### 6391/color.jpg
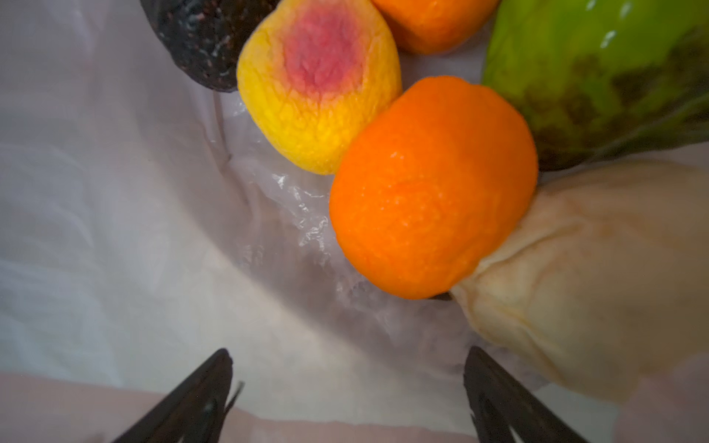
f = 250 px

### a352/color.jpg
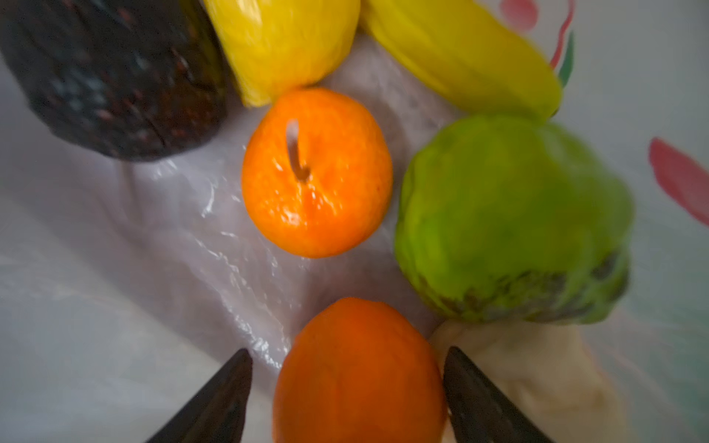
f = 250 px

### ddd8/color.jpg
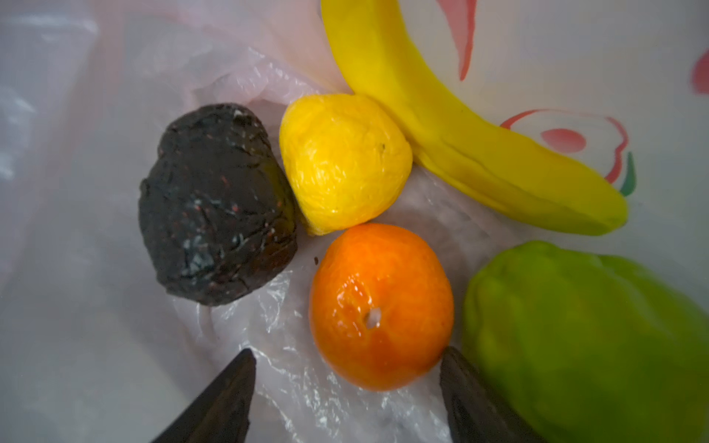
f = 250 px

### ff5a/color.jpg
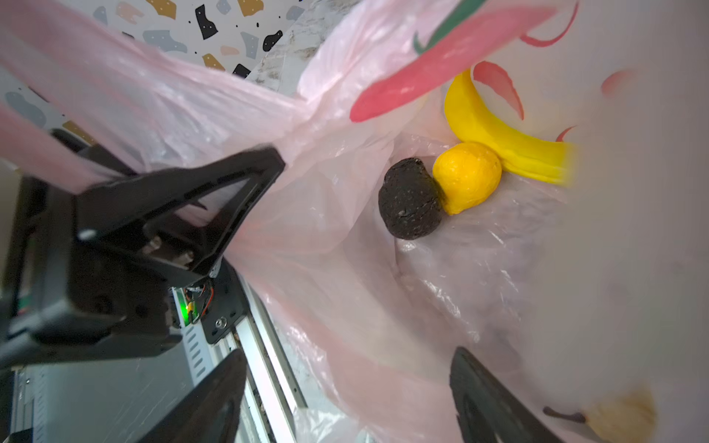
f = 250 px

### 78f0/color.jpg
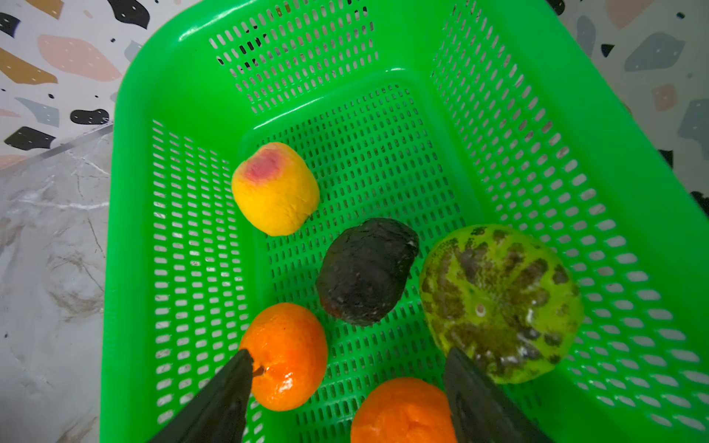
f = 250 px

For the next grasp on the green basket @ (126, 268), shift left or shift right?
left

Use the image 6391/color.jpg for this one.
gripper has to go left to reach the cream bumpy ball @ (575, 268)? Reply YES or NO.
NO

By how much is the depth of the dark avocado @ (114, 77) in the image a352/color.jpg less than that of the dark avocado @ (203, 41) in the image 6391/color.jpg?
3.3 cm

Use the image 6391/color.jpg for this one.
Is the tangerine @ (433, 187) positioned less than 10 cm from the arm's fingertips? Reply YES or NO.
YES

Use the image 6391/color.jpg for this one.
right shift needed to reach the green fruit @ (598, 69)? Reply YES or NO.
YES

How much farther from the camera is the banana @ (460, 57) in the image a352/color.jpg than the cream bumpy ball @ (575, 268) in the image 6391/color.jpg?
2.5 cm

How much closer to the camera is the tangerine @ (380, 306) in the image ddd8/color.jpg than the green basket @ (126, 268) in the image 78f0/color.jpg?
5.1 cm

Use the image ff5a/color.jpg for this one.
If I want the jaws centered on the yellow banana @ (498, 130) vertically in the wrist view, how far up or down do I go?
up by 5.5 cm

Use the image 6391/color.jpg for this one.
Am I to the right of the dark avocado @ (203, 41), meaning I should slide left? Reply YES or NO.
YES

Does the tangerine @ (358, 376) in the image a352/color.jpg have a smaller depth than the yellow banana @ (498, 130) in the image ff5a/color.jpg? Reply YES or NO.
YES

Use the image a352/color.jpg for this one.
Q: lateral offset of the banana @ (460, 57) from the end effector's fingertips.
right by 4.6 cm

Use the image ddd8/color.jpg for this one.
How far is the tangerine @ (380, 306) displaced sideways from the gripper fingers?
right by 1.2 cm

